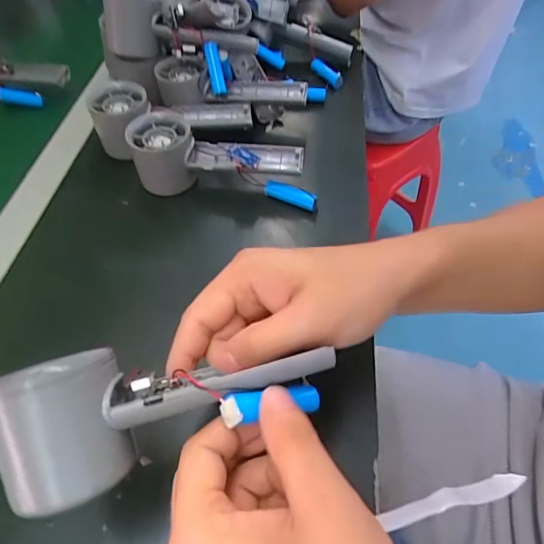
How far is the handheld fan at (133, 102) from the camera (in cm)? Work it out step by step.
Edge pixels: (101, 145), (249, 104)
Real size ≈ 15.3 cm
Size in pixels = √((249 - 101)² + (145 - 104)²) = 154 px
Focal length ≈ 430 px
Distance from the camera = focal length × real size / size in pixels = 430 × 15.3 / 154 = 42.7 cm
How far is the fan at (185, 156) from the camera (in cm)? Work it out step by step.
Edge pixels: (137, 173), (303, 148)
Real size ≈ 15.6 cm
Size in pixels = √((303 - 137)² + (173 - 148)²) = 168 px
Distance from the camera = focal length × real size / size in pixels = 430 × 15.6 / 168 = 39.9 cm
